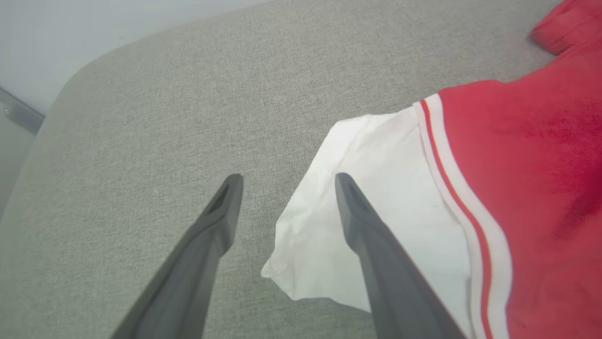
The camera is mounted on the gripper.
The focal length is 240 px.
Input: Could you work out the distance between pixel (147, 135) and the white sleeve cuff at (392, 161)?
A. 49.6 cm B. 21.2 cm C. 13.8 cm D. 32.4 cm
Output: B.
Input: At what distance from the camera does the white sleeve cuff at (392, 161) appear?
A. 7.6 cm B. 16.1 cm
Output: B.
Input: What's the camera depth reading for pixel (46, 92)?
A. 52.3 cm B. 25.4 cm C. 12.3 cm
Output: A.
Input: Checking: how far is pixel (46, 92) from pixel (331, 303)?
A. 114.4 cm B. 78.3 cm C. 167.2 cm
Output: B.
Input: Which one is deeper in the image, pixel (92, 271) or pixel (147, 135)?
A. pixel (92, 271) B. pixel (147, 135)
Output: B.
